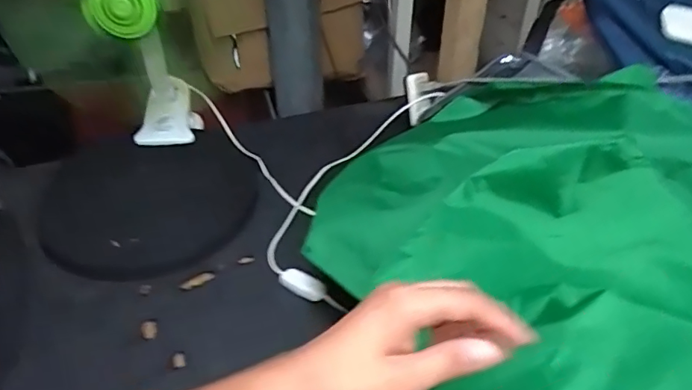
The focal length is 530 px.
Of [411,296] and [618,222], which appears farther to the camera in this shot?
[618,222]

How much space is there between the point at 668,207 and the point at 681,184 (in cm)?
4.8

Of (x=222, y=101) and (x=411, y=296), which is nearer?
(x=411, y=296)

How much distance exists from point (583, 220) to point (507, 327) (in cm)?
25.9

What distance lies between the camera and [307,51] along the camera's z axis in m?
1.323

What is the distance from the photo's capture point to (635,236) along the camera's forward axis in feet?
1.611

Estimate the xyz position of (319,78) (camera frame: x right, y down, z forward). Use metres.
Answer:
(-0.070, -0.310, 1.421)

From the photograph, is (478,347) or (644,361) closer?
(478,347)

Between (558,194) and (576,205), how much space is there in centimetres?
2.3

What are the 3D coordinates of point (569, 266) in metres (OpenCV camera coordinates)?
(0.218, 0.069, 0.504)

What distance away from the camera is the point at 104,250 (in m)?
0.645

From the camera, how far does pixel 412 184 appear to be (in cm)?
55.4

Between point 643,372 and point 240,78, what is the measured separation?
1161 mm

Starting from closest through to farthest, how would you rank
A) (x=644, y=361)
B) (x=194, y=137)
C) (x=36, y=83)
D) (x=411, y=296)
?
(x=411, y=296)
(x=644, y=361)
(x=194, y=137)
(x=36, y=83)

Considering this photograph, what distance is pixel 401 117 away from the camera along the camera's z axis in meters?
0.770

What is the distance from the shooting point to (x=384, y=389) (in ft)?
0.898

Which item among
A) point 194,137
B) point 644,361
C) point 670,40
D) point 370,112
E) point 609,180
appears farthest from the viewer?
point 370,112

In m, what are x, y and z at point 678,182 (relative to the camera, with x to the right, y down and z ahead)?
(0.330, -0.012, 0.514)

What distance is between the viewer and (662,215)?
19.15 inches

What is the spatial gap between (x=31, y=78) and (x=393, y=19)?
0.889m

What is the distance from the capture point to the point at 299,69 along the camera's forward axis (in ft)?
4.503

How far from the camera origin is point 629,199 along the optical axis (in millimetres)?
489

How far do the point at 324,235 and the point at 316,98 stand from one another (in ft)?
3.240
